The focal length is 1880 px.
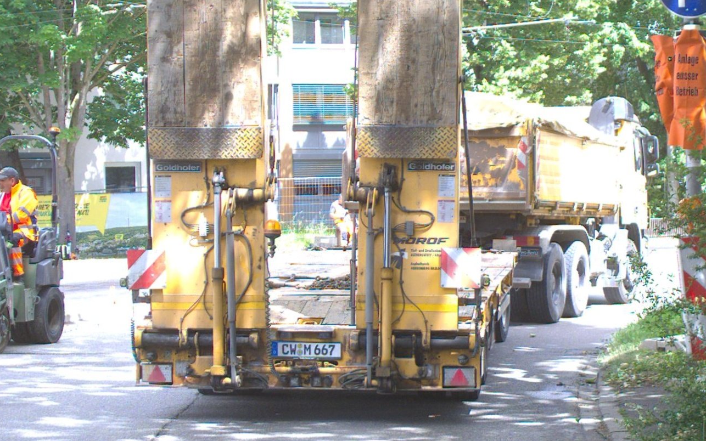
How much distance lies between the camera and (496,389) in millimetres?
15212

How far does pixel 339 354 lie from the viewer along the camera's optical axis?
1339 centimetres

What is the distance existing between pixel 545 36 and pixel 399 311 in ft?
143

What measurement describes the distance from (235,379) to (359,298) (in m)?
2.18

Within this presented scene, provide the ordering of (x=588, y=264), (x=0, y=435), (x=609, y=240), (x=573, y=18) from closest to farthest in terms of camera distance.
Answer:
1. (x=0, y=435)
2. (x=588, y=264)
3. (x=609, y=240)
4. (x=573, y=18)

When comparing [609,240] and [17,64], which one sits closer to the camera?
[609,240]

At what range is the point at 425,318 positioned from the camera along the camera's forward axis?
13.1 meters

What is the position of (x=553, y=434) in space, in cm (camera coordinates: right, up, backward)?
(141, -150, -1324)

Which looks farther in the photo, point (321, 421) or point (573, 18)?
point (573, 18)

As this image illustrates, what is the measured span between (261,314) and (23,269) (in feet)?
25.0

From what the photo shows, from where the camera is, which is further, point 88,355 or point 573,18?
point 573,18

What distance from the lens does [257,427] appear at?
13555 millimetres

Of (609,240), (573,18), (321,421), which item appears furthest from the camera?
(573,18)

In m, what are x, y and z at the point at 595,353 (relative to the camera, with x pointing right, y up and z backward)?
(2.65, -1.45, -20.56)

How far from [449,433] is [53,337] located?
28.9 feet

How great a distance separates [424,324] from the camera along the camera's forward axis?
13112mm

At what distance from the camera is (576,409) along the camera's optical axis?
15.0m

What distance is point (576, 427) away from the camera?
44.7ft

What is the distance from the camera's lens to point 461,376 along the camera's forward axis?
1326 centimetres

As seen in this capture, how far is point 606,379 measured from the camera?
58.0 feet

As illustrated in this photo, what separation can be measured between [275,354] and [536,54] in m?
42.9

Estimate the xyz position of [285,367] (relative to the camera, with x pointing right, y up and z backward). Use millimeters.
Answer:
(-476, -1032, -13301)

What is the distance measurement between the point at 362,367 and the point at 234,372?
2.96ft
